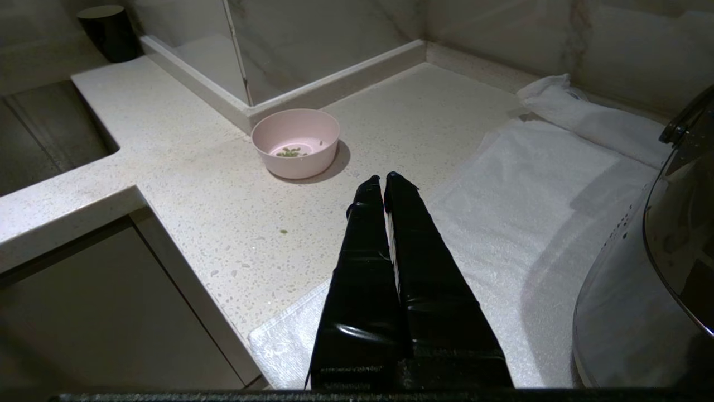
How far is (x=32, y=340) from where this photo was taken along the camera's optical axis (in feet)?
1.70

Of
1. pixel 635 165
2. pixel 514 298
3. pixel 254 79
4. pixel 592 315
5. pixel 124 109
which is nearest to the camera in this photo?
pixel 592 315

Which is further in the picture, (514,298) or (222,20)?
(222,20)

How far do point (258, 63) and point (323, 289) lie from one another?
13.76 inches

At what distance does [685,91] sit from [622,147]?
0.12m

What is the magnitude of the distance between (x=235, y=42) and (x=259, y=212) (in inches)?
9.25

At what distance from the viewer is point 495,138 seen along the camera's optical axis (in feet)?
1.68

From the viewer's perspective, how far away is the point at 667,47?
46.6 centimetres

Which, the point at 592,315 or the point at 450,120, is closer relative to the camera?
the point at 592,315

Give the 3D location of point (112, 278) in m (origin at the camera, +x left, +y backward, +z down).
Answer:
(0.375, -0.551, 0.113)

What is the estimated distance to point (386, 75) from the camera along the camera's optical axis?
2.263 ft

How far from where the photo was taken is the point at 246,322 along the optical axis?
13.31 inches

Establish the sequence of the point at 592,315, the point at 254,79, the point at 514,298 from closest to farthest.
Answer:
the point at 592,315 → the point at 514,298 → the point at 254,79

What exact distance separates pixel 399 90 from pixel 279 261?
1.346 ft

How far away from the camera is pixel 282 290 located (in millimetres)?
361

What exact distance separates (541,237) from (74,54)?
1010 millimetres

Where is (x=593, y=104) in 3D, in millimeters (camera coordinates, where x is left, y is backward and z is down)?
(-331, -499, -141)

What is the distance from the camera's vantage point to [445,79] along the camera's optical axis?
2.242ft

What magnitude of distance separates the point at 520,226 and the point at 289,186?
0.28 metres

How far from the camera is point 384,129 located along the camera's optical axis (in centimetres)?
56.6

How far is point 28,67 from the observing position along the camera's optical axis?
30.62 inches

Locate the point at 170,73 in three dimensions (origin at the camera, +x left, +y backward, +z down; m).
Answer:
(0.381, -0.731, -0.267)

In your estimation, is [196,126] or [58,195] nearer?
[58,195]
